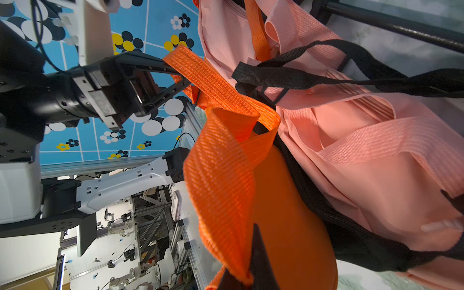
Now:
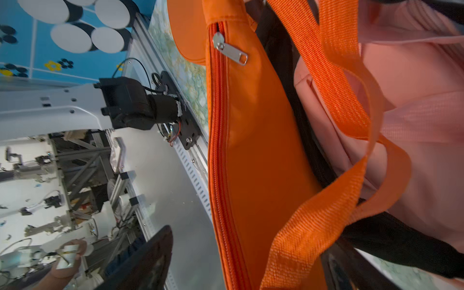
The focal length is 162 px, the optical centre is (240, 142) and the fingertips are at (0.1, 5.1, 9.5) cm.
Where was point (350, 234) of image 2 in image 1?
[342, 250]
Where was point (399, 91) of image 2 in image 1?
[338, 132]
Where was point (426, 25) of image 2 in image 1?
[346, 90]
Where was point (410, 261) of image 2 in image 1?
[382, 265]
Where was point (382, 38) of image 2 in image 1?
[318, 103]
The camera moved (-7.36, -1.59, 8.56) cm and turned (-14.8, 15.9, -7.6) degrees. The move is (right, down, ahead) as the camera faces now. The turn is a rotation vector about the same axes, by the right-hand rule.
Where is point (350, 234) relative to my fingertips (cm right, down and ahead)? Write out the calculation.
Match in image 1: (342, 250)
Lens distortion: small
Without the rotation = (342, 250) rotated by (14.8, -15.9, 7.6) degrees = (270, 197)
Shift in x = 270 - 350 = -80 px
Pixels from centre = 270 - 240 = 30 px
Depth = (focal length × move right - pixels from centre × move ahead) / shift = (162 × (-7.36) - 30 × 8.56) / (-80) = (-1192.32 - 256.8) / (-80) = -1449.12 / (-80) = 18.1 cm
Right of the camera ≈ 12.2 cm
Down from the camera ≈ 9.6 cm
From the fingertips = (right, down, depth) - fingertips = (12.2, 9.6, 18.1) - (0.1, 5.1, 9.5) = (12.1, 4.5, 8.6) cm
Between the fingers? no
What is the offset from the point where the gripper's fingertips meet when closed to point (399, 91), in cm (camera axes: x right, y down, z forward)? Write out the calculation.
Match in image 1: (338, 132)
Lens distortion: small
Without the rotation = (338, 132) rotated by (14.8, -15.9, 7.6) degrees = (290, 102)
Shift in x = 290 - 399 = -109 px
Pixels from centre = 290 - 240 = 50 px
Depth = (focal length × move right - pixels from centre × move ahead) / shift = (162 × (-7.36) - 50 × 8.56) / (-109) = (-1192.32 - 428) / (-109) = -1620.32 / (-109) = 14.9 cm
Right of the camera ≈ 14.6 cm
Down from the camera ≈ -4.4 cm
From the fingertips = (right, down, depth) - fingertips = (14.6, -4.4, 14.9) - (0.1, 5.1, 9.5) = (14.5, -9.5, 5.4) cm
Between the fingers? no
